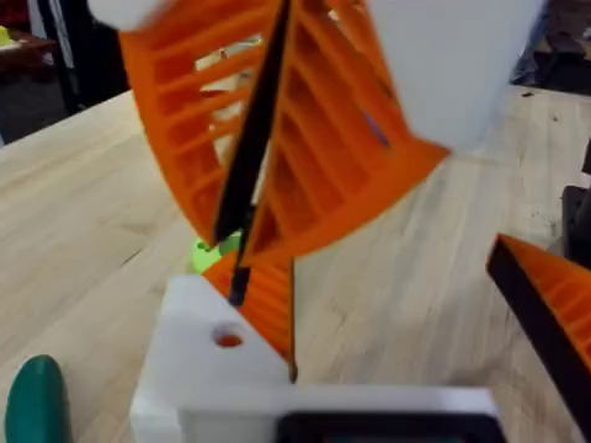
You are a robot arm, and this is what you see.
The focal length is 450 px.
how about the screw at x=235, y=286, is it farther than 70 millimetres from the camera
A: Yes
B: No
A

how about the point at x=560, y=405, is it farther than 200 millimetres from the camera
A: Yes
B: No
A

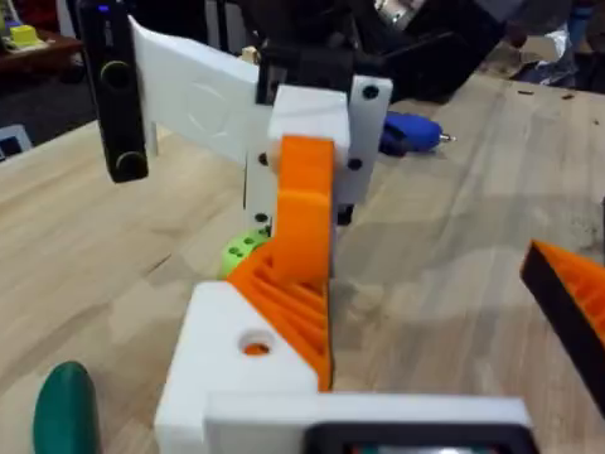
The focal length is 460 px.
how about the point at x=547, y=106, is it farther than 430 millimetres from the camera
A: No
B: Yes
B

how about the white holder at x=217, y=371, is it farther than 200 millimetres from the camera
A: Yes
B: No
B

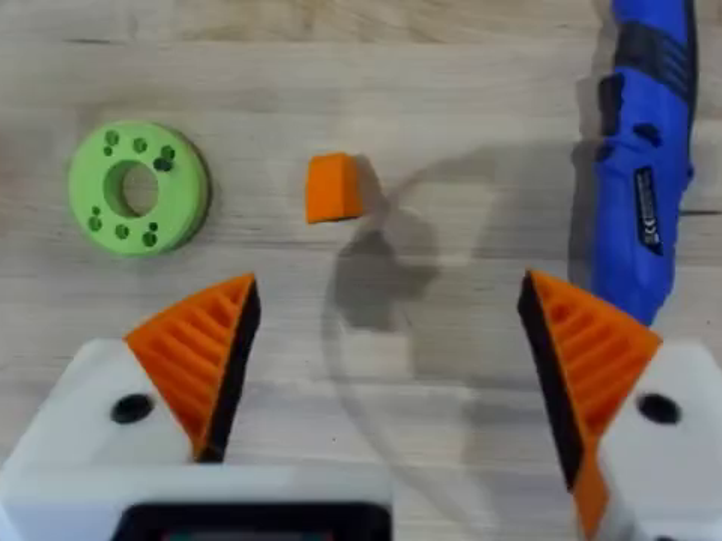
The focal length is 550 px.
how about the blue screwdriver at x=647, y=151, is it farther than 200 millimetres from the camera
A: No
B: Yes
B

how about the point at x=227, y=164, is it farther than 200 millimetres from the camera
A: No
B: Yes
B

